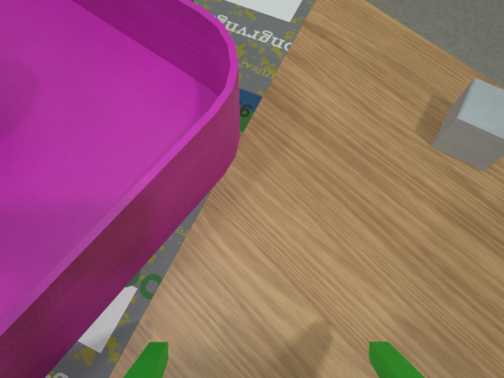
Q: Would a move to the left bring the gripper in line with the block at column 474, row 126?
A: no
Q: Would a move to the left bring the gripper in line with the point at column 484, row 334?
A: no
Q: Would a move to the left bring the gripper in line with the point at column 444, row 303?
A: no
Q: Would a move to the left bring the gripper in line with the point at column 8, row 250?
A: yes
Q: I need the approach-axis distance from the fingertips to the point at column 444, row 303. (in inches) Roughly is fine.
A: 2 inches
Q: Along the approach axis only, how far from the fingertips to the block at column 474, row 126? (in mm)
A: 62 millimetres
